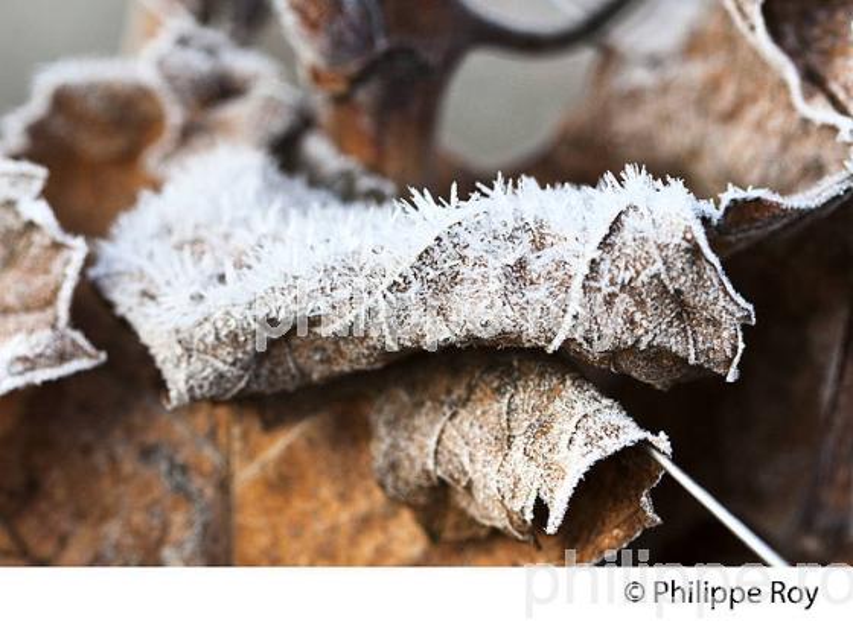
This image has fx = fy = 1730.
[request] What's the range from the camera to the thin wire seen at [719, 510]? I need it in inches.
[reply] About 6.4 inches.
